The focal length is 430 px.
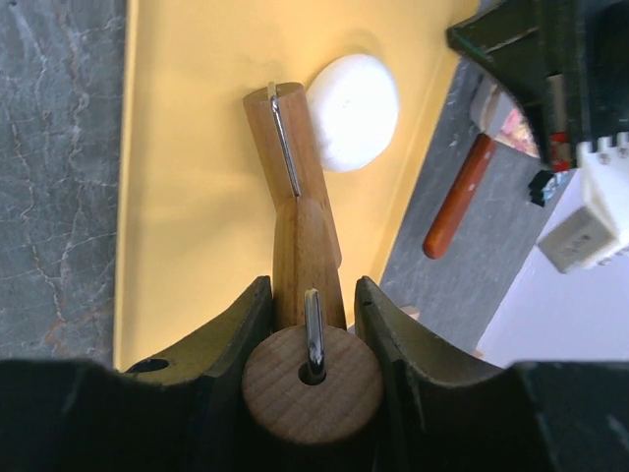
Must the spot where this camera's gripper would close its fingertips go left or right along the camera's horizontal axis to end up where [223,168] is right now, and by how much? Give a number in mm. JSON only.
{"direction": "left", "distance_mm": 49}

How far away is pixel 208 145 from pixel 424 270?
304mm

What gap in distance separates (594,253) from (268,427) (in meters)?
0.215

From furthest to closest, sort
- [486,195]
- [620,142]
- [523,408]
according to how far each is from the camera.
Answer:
[486,195], [620,142], [523,408]

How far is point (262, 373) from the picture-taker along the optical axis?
8.7 cm

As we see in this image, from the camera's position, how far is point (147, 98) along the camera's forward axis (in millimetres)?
189

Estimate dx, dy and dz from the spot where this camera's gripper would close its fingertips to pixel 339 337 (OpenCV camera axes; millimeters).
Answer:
(6, 5, -55)

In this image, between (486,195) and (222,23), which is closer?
(222,23)

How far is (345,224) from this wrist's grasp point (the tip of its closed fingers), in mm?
177

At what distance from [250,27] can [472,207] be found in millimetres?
331

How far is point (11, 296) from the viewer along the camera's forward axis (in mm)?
194

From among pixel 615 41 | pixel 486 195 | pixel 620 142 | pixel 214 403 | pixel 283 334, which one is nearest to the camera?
pixel 214 403

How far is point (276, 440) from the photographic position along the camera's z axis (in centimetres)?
7.6

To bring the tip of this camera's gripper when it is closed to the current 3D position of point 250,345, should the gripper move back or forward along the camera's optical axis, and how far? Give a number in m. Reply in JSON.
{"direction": "back", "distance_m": 0.052}

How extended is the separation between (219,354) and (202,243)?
0.568 ft

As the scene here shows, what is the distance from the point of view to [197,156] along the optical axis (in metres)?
0.218

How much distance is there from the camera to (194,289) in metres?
0.260

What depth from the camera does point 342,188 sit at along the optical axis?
0.302 meters

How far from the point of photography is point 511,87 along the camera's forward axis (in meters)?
0.254

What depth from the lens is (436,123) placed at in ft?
1.115

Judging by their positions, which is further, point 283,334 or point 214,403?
point 283,334

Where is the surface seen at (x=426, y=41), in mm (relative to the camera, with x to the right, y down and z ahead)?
(75, -130, 282)

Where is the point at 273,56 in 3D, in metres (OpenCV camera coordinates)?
(-0.021, -0.092, 0.218)

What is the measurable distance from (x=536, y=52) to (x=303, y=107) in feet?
0.469

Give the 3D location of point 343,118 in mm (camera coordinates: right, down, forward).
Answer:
(16, -65, 234)

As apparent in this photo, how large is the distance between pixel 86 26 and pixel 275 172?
0.093 metres

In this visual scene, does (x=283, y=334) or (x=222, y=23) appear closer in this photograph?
(x=283, y=334)
